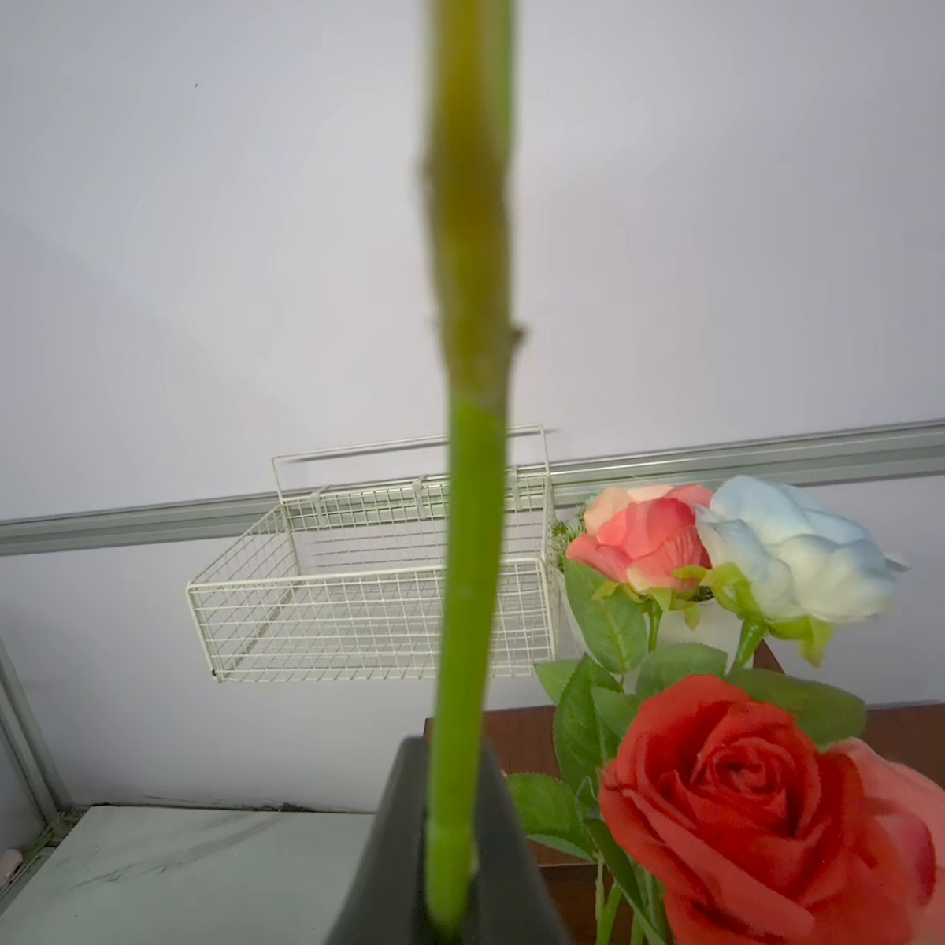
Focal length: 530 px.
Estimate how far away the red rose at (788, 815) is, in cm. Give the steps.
Actual size ≈ 6.6 cm
Edges: (666, 888), (858, 774)
Size in pixels = √((858 - 666)² + (888 - 774)²) = 223 px
Depth = focal length · actual size / size in pixels = 530 · 6.6 / 223 = 15.7 cm
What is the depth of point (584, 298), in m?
0.433
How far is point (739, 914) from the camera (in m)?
0.144
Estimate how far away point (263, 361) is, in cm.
51.0
